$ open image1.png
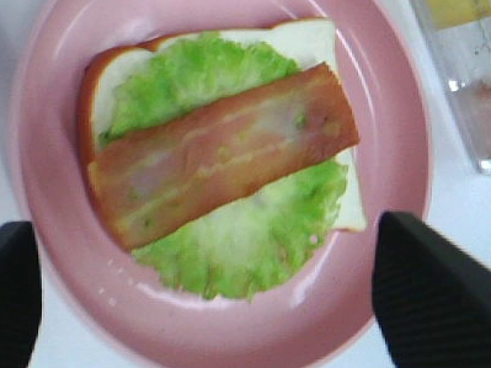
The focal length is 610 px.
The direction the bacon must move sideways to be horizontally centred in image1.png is right.
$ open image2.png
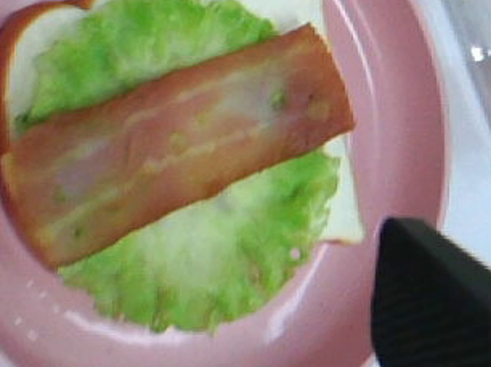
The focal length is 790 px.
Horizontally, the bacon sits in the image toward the left.
